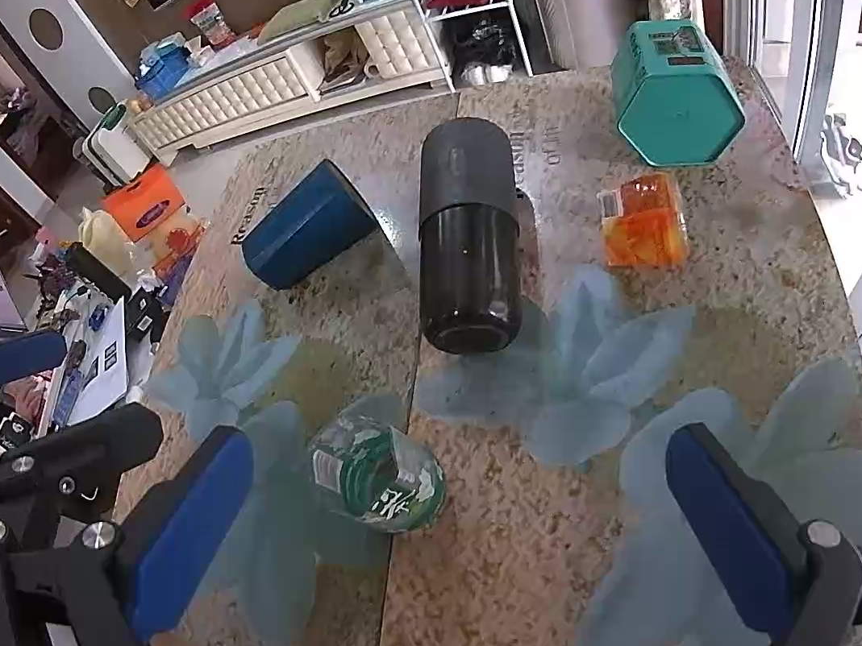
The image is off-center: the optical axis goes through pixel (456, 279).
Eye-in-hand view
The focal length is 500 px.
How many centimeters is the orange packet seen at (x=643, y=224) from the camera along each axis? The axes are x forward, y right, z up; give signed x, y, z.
(30.5, 11.7, 4.0)

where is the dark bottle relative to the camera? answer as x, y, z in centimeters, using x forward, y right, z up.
(33.0, 0.4, 3.7)

